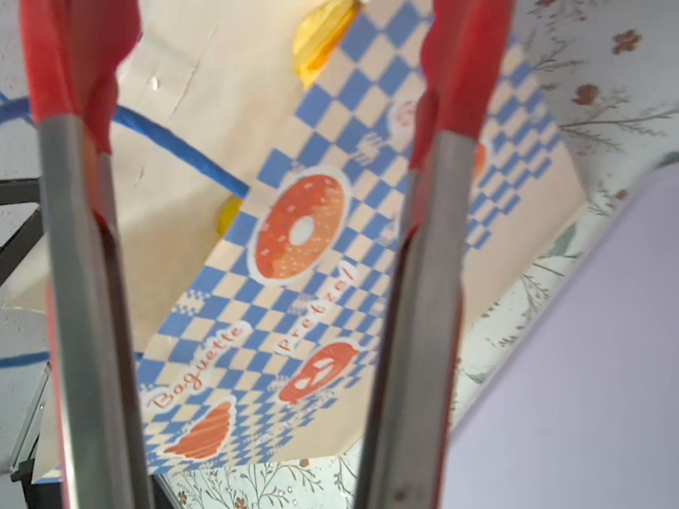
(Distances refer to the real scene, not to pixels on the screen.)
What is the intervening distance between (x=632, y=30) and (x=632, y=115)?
0.06m

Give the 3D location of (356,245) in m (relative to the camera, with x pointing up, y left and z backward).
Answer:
(0.004, -0.006, -0.216)

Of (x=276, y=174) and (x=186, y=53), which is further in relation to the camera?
(x=186, y=53)

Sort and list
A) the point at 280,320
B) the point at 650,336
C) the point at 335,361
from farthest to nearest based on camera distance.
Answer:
the point at 650,336 > the point at 335,361 > the point at 280,320

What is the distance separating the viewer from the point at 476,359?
0.38m

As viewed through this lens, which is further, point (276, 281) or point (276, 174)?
point (276, 281)

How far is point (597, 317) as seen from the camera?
0.35 m

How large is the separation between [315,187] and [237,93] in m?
0.15

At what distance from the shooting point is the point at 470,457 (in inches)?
14.42

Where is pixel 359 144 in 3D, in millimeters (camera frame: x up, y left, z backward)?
(40, -6, -178)

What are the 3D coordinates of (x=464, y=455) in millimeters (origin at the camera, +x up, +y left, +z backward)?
(-145, -91, -368)

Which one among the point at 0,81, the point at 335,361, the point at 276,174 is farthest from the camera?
the point at 0,81

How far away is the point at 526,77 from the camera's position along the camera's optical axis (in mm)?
210

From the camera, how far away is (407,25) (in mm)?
156

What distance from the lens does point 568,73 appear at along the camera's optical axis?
0.39 m

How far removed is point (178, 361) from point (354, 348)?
118 millimetres

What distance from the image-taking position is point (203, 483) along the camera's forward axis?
19.45 inches

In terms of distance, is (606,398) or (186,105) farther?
(606,398)

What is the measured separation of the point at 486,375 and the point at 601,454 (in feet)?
0.26

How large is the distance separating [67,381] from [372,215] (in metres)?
0.17

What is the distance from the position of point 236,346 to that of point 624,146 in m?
0.31

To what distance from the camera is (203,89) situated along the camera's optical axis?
0.903ft

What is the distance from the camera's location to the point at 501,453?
35.7 centimetres
